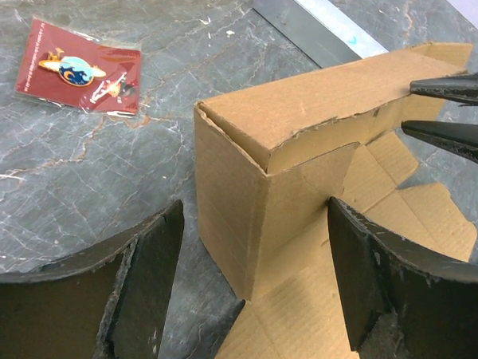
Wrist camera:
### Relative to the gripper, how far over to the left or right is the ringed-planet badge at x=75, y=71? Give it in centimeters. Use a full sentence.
For the fingers to line up with the ringed-planet badge at x=75, y=71, the hand should shift 12.1 cm to the left.

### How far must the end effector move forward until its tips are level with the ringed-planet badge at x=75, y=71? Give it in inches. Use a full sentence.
Along the tool axis, the ringed-planet badge at x=75, y=71 sits beyond the tool tip by 4.0 in.

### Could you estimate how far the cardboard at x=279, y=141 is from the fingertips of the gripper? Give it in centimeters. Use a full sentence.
The straight-line distance between the gripper tips and the cardboard at x=279, y=141 is 5.1 cm.

